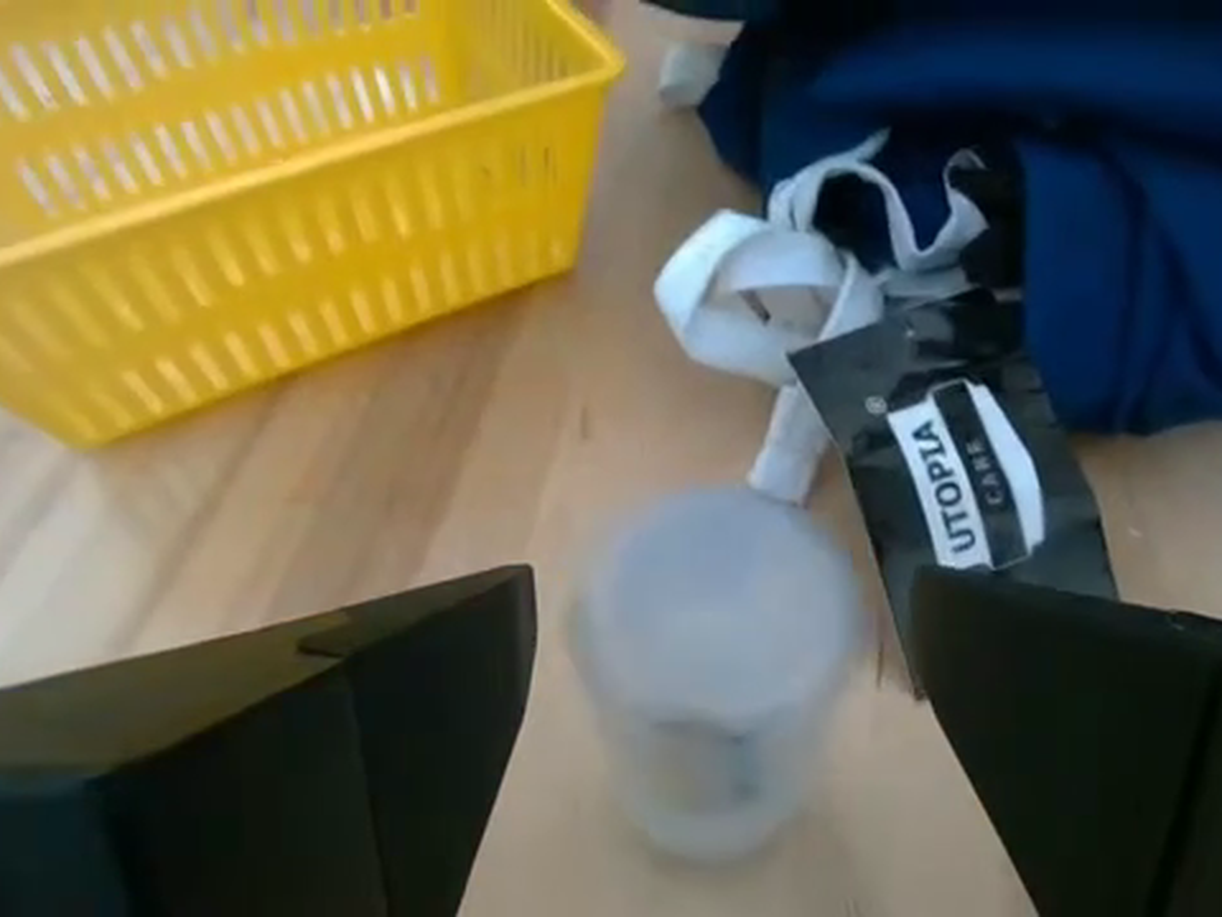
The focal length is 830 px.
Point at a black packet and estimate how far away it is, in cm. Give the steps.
Position in the image: (922, 385)
Opposite edges: (863, 517), (1068, 441)
Apparent size = √((1068 − 863)² + (517 − 441)²) = 219 px
Actual size ≈ 4.2 cm
Depth = focal length × actual size / apparent size = 830 × 4.2 / 219 = 15.9 cm
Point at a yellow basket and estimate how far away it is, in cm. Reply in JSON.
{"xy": [80, 115], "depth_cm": 21.6}
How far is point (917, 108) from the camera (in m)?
0.175
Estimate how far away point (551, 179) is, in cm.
18.5
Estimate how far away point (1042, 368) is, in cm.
15.8
